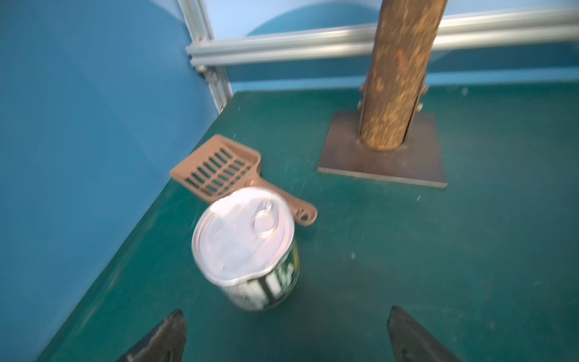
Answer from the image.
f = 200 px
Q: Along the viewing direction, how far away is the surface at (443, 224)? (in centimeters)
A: Roughly 18.9cm.
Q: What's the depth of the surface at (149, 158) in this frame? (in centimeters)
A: Roughly 32.8cm.
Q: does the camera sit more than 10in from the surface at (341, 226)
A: No.
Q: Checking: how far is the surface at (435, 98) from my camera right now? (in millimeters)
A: Roughly 317mm.
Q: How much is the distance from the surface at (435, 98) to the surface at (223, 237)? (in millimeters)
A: Roughly 369mm.
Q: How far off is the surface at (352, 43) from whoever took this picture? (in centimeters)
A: Roughly 33.3cm.
